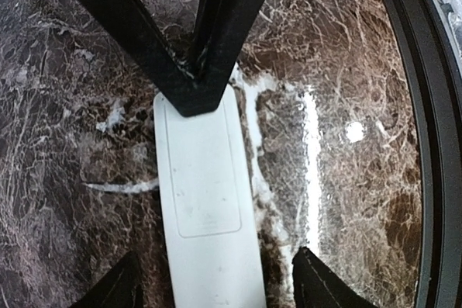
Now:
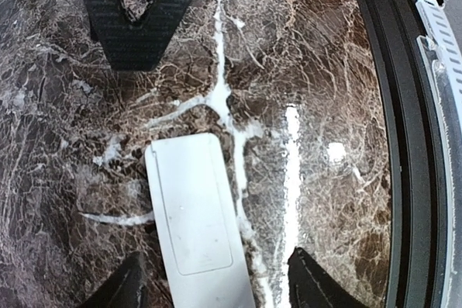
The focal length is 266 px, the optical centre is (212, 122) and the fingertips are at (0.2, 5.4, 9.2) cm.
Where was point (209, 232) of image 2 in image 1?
[217, 189]
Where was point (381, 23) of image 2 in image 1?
out of view
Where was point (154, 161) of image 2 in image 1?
[163, 115]
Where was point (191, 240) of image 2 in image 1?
[196, 197]
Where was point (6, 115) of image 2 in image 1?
[9, 92]
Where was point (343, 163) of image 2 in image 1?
[364, 116]
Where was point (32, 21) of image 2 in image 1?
[34, 1]
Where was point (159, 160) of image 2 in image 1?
[167, 114]
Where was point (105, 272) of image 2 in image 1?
[111, 247]
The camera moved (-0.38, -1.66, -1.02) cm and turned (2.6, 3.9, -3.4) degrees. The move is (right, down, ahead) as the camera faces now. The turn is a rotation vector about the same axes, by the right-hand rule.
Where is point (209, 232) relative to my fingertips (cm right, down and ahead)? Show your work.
Same point in image 1: (217, 189)
Lens distortion: too large to triangulate
Depth by eye ≈ 10.8 cm
Right of the camera ≈ -0.1 cm
Down from the camera ≈ 4.7 cm
Offset = (right, down, depth) - fingertips = (-0.1, 4.7, 10.8) - (0.2, 5.4, 9.2) = (-0.3, -0.7, 1.6) cm
Between the fingers? no
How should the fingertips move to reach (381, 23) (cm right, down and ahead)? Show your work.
Same point in image 1: out of view, so can't triangulate
Depth by eye ≈ 18.1 cm
Right of the camera ≈ 14.2 cm
Down from the camera ≈ -8.3 cm
Offset = (right, down, depth) - fingertips = (14.2, -8.3, 18.1) - (0.2, 5.4, 9.2) = (14.0, -13.7, 8.9) cm
Between the fingers? no
